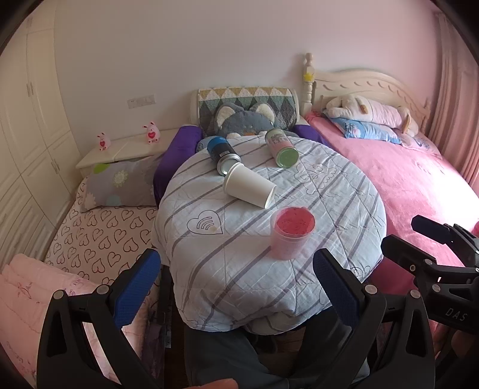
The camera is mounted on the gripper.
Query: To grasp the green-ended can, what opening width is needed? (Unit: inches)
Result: Somewhere near 2.3 in.
